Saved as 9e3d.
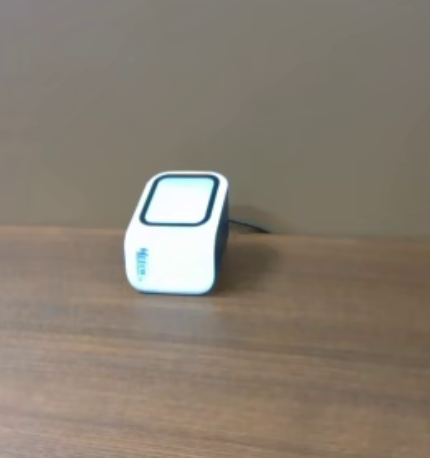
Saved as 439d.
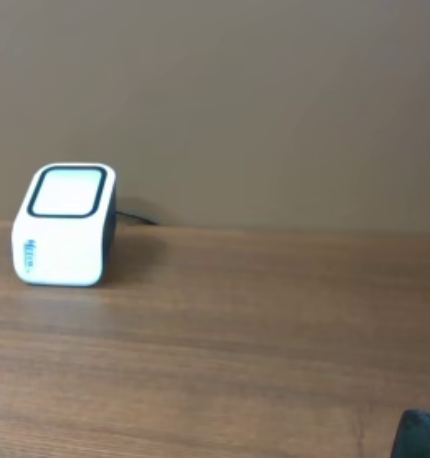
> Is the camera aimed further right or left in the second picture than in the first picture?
right
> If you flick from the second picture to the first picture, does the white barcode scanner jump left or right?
right
